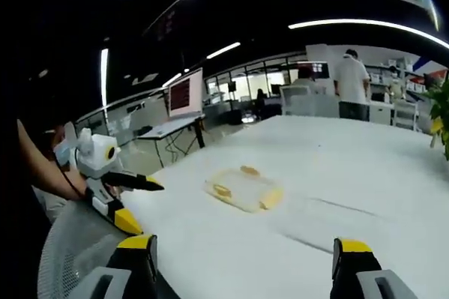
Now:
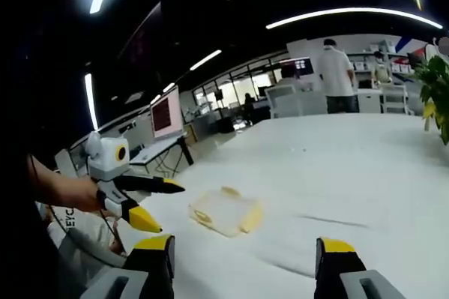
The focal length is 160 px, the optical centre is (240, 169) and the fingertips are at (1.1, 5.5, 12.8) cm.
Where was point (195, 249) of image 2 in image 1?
[211, 219]
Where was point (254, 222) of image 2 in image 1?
[273, 201]
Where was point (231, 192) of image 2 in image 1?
[251, 172]
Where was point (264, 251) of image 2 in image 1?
[283, 227]
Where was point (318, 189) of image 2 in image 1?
[333, 180]
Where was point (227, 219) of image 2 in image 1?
[246, 195]
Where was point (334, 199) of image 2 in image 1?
[349, 191]
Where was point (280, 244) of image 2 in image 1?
[300, 222]
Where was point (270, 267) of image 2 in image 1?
[289, 241]
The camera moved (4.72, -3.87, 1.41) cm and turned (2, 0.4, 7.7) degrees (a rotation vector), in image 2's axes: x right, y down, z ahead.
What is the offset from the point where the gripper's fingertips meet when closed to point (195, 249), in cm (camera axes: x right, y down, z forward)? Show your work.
In image 1: (211, 219)
Lens distortion: too large to triangulate
Depth ~ 27.8 cm
Right of the camera ~ -9.0 cm
Down from the camera ~ 15.6 cm
From the fingertips = (right, down, depth) - fingertips = (-9.0, 15.6, 27.8) - (1.1, 5.5, 12.8) = (-10.1, 10.1, 15.0) cm
Is that point where the fingertips would close? no
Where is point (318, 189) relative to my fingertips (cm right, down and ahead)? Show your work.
In image 1: (333, 180)
Lens distortion: too large to triangulate
Depth ~ 32.5 cm
Right of the camera ~ 17.3 cm
Down from the camera ~ 4.3 cm
From the fingertips = (right, down, depth) - fingertips = (17.3, 4.3, 32.5) - (1.1, 5.5, 12.8) = (16.2, -1.2, 19.7) cm
Is that point where the fingertips would close? no
